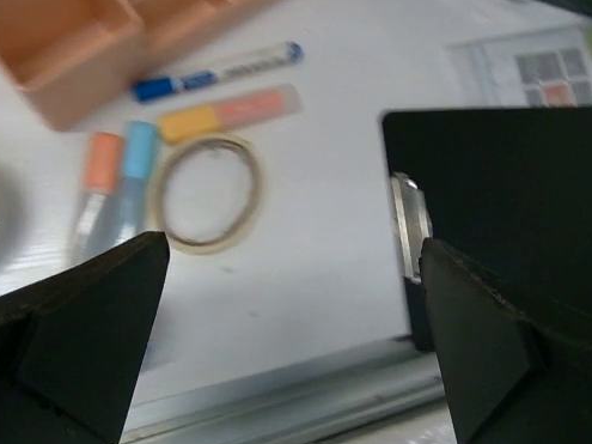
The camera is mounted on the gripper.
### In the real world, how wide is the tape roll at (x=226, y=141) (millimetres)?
85 millimetres

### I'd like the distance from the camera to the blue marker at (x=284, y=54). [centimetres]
40.1 centimetres

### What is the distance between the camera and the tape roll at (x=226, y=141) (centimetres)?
37.4 centimetres

